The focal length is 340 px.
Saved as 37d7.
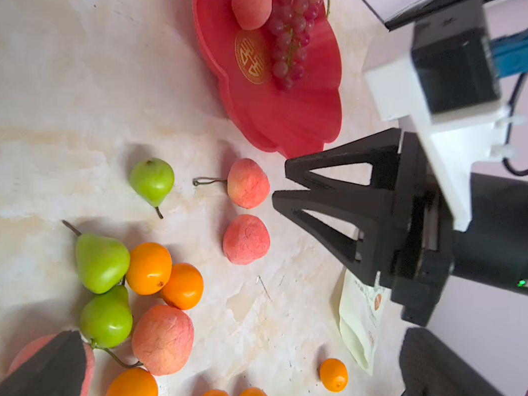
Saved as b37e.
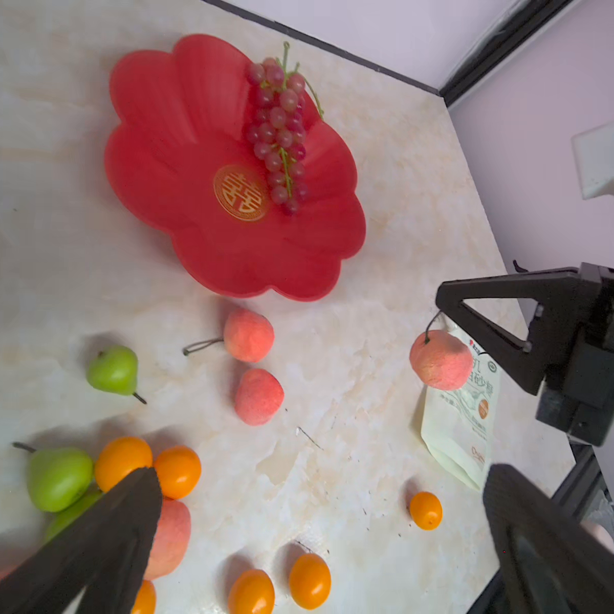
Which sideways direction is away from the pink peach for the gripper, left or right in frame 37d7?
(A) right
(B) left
(A) right
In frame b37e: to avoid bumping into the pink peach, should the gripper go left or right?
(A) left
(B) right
(A) left
